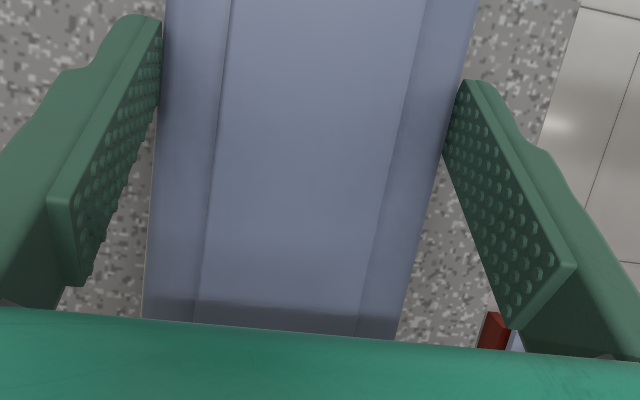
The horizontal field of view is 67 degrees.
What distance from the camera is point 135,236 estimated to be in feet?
0.672

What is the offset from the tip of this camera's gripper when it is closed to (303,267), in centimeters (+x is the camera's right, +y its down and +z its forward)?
(-0.3, 5.6, 0.2)

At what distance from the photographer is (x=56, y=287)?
0.083m

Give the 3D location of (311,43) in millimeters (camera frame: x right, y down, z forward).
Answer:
(-2, -40, 125)

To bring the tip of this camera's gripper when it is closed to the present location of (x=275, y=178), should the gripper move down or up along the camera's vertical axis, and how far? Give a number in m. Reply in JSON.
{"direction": "down", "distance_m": 0.029}

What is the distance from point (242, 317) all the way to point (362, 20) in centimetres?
9.2

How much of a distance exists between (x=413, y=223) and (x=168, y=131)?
76mm

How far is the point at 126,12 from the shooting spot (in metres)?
0.178

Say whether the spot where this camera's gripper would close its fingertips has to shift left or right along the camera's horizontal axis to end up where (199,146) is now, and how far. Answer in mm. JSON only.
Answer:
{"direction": "left", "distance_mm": 31}

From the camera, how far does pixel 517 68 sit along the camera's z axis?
8.01 inches

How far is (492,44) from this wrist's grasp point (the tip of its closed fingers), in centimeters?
9.7

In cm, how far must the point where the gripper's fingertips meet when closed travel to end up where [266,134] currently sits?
2.4

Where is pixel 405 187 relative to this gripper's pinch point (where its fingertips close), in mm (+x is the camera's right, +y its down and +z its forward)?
(28, 32, 2)

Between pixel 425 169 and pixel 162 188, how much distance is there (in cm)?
7.6

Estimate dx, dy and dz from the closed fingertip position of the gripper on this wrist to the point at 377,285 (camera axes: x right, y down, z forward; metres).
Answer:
(0.020, 0.062, 0.011)

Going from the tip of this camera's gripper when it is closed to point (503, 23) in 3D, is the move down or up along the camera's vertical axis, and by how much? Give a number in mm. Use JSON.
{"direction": "up", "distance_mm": 36}

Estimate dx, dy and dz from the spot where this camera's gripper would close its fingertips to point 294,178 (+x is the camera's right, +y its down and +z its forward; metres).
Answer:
(-0.005, 0.029, -0.006)

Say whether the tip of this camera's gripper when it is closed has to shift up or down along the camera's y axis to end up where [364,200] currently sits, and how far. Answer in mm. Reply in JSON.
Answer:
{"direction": "down", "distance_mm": 36}

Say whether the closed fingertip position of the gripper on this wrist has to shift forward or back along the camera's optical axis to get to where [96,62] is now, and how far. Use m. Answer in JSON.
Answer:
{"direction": "back", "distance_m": 0.039}

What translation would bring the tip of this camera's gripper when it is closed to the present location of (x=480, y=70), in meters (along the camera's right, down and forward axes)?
(0.069, -0.019, 0.060)
